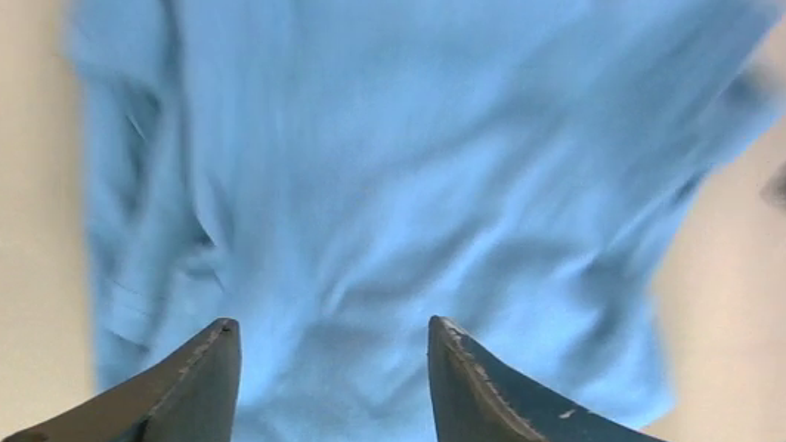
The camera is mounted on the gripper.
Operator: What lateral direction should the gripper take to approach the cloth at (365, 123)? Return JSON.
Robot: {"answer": "right"}
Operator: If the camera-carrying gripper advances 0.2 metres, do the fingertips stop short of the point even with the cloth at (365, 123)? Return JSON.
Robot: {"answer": false}
